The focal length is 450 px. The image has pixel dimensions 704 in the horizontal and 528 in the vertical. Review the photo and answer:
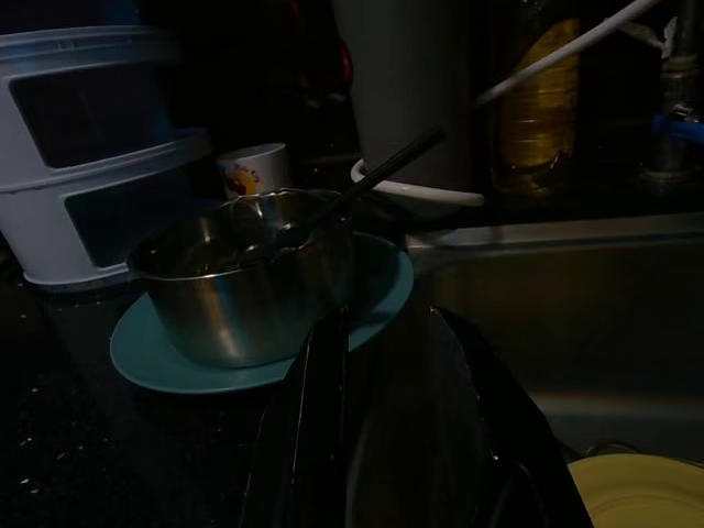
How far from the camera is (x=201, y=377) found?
254 millimetres

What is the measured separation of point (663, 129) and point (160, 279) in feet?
1.47

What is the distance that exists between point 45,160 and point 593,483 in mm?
526

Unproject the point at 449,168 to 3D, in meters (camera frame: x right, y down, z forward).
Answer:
(0.091, -0.083, 0.427)

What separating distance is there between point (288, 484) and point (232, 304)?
0.19 m

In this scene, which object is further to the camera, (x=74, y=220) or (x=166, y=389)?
(x=74, y=220)

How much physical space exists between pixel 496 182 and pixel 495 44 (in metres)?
0.14

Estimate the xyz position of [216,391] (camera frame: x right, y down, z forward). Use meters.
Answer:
(-0.074, 0.072, 0.236)

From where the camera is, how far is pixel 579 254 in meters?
0.42

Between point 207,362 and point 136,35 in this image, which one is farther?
point 136,35

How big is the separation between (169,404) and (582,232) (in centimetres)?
38.2

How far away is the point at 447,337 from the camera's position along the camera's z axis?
3.74 inches

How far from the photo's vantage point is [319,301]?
0.27 meters

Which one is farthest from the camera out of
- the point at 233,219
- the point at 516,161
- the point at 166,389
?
the point at 516,161

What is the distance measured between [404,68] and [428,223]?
0.15 metres

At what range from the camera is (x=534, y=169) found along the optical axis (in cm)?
46.8

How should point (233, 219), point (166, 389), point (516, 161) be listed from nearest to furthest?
point (166, 389)
point (233, 219)
point (516, 161)

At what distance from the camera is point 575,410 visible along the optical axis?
0.47 m

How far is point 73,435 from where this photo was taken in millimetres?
237

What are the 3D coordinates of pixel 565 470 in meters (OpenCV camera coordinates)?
(0.031, 0.032, 0.066)

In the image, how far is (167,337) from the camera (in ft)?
0.93

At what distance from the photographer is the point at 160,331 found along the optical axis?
31.4cm
